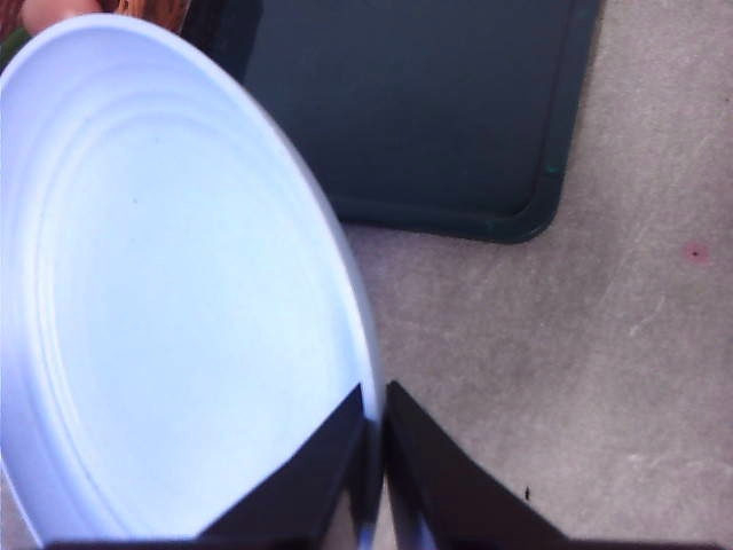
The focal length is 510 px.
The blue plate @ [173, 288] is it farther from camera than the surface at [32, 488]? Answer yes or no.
No.
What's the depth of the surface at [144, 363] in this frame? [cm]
17.9 centimeters.
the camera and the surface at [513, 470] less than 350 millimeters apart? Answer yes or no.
Yes.
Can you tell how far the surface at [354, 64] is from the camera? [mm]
316 millimeters.
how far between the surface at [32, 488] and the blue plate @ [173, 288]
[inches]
4.1 inches.
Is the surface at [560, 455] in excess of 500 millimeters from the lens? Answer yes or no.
No.
